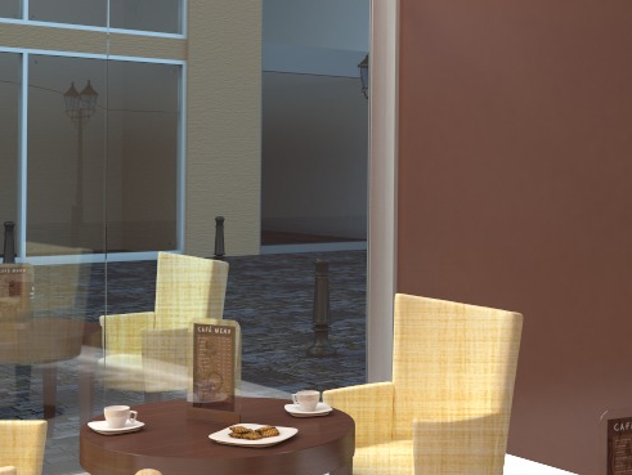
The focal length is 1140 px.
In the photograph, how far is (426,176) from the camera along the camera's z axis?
610 centimetres

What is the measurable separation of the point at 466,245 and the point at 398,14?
53.8 inches

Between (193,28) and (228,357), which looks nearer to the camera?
(228,357)

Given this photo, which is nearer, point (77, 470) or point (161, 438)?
point (161, 438)

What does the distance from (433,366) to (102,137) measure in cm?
197

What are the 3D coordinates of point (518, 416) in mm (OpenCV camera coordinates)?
(992, 878, 5591)

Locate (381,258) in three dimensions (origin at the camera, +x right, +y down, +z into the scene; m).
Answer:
(0.37, 0.11, 6.37)

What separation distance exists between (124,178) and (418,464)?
7.57ft

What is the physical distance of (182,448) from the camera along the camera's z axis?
3.47 meters

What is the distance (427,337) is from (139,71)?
200 centimetres

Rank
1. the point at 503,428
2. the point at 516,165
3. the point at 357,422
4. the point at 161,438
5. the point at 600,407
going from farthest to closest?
1. the point at 516,165
2. the point at 600,407
3. the point at 357,422
4. the point at 503,428
5. the point at 161,438

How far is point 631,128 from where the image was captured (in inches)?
194

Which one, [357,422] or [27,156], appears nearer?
[357,422]

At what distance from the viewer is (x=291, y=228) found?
603 cm

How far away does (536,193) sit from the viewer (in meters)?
5.43

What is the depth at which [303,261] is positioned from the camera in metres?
6.08

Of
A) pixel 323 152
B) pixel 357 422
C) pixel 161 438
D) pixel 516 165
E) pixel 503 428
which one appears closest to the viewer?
pixel 161 438

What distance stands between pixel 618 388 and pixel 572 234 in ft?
2.40

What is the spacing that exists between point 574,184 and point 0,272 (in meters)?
2.60

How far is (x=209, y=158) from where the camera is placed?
572 cm

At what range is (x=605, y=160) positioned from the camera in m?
5.05

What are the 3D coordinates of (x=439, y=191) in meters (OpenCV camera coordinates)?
(0.66, -0.24, 6.02)

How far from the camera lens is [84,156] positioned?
535 centimetres
